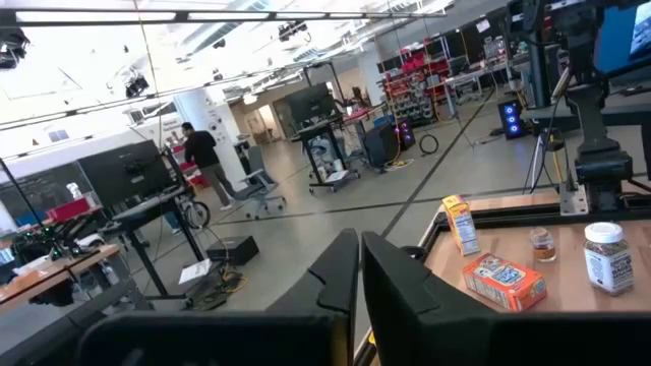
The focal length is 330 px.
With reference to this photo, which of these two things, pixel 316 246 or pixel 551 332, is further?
pixel 316 246

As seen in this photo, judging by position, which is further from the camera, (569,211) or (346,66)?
(346,66)

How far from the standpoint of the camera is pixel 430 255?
67.6 centimetres

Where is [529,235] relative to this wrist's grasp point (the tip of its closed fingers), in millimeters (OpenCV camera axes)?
(363, 72, 498)

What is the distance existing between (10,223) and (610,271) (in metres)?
4.324

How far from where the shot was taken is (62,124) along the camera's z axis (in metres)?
4.184

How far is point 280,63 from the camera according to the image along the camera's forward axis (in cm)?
498.2

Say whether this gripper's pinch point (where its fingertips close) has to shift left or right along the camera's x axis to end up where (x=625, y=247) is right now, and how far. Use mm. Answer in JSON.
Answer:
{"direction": "right", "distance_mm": 372}

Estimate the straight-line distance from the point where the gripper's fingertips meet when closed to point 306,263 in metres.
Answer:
2.542

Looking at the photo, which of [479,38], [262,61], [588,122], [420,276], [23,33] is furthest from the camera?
[262,61]

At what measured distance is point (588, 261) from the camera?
0.458m

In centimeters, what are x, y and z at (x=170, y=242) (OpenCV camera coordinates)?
(-205.3, 73.1, 425.7)

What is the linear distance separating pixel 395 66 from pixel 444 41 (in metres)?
0.726

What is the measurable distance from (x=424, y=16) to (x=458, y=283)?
15.961 ft

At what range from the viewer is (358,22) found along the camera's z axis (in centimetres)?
478.1

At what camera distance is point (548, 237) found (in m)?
0.551

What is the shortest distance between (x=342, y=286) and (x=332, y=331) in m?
0.031

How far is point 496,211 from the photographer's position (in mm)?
715

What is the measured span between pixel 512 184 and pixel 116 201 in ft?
9.195

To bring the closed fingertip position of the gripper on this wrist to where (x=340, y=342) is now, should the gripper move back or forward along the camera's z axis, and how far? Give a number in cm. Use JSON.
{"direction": "back", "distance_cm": 6.8}

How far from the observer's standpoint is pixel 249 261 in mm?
3026

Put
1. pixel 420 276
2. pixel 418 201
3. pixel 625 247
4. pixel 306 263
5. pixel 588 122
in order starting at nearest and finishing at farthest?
pixel 420 276 → pixel 625 247 → pixel 588 122 → pixel 306 263 → pixel 418 201

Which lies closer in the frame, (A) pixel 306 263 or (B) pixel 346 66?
(A) pixel 306 263

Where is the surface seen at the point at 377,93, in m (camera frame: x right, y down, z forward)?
(0.734, -1.387, 4.901)

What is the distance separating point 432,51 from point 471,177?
2.488m

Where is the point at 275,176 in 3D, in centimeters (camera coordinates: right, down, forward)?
(-79.1, -14.5, 489.5)

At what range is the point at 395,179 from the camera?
3404 mm
